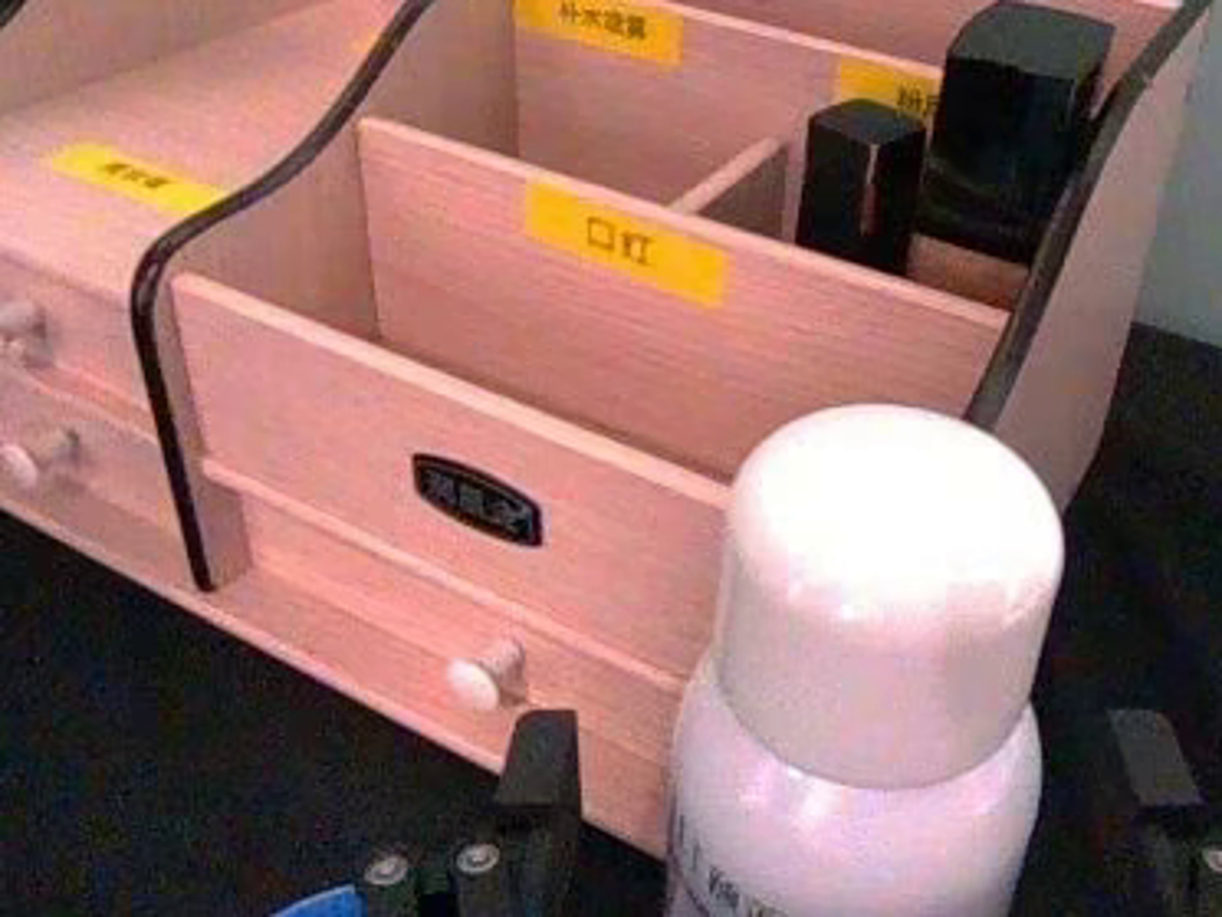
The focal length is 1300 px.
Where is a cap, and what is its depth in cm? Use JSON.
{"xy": [895, 553], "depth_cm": 12.7}
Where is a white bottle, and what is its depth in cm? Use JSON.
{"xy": [859, 767], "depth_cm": 13.3}
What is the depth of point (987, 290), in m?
0.263
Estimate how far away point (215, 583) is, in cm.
30.3
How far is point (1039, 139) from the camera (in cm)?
24.3
